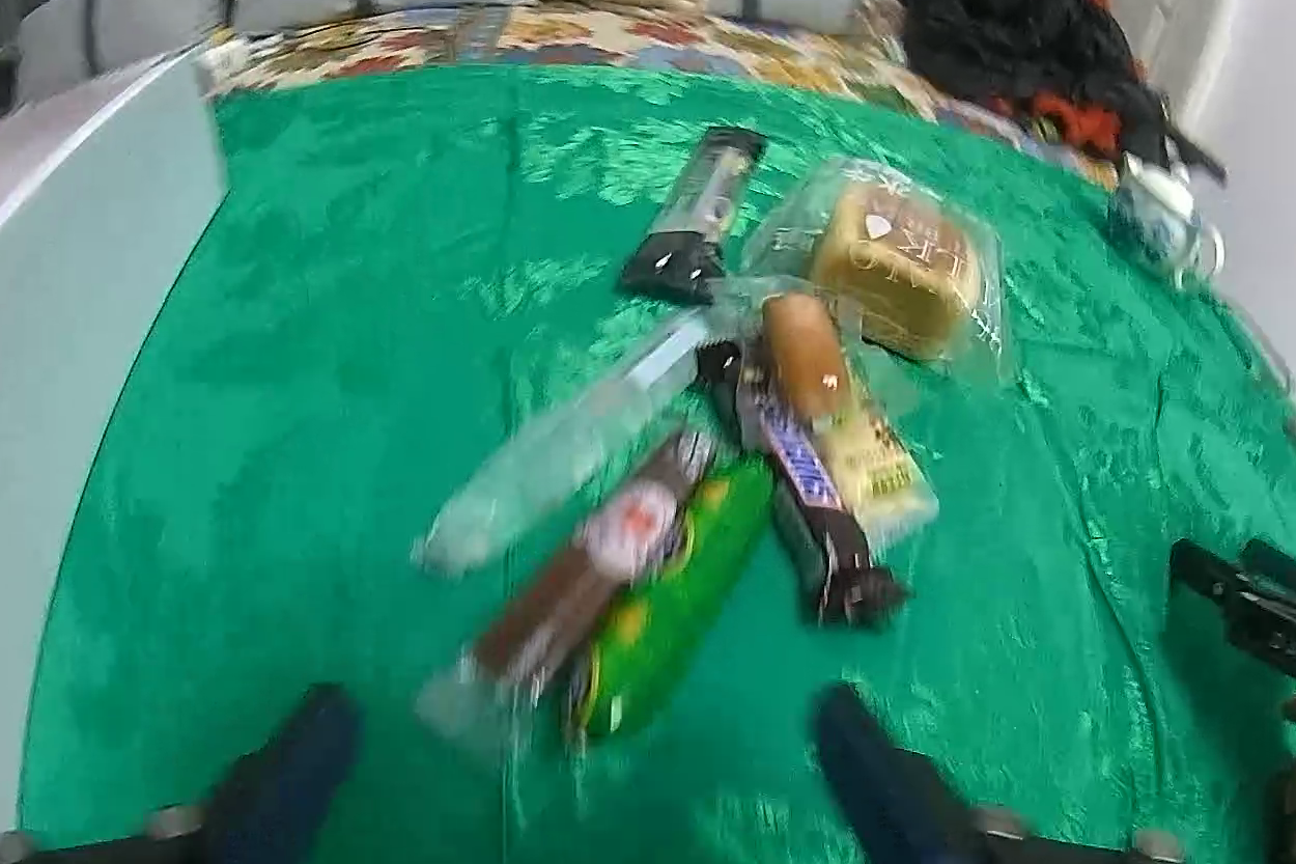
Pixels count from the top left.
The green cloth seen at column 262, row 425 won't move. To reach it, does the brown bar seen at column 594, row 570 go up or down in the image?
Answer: up
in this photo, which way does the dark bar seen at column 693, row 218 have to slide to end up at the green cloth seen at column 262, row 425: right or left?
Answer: left
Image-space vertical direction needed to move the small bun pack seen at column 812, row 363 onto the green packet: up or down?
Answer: down
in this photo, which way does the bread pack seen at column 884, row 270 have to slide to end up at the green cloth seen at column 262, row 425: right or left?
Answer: left
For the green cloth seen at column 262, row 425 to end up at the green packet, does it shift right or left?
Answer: right
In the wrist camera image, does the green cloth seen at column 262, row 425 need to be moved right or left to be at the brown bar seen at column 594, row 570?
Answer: right
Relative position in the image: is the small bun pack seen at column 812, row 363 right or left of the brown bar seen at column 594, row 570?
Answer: right
